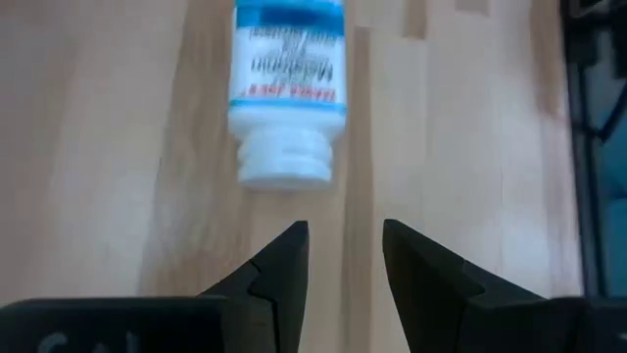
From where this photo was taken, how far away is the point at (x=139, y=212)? 5.6in
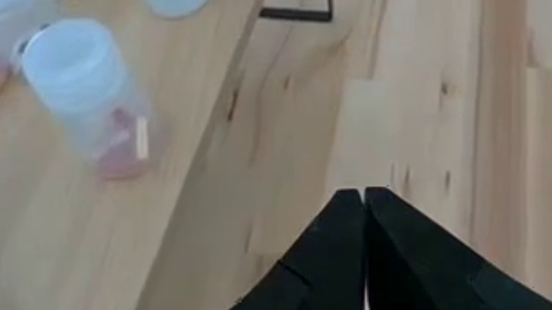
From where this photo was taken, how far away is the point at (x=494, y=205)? 14.7in
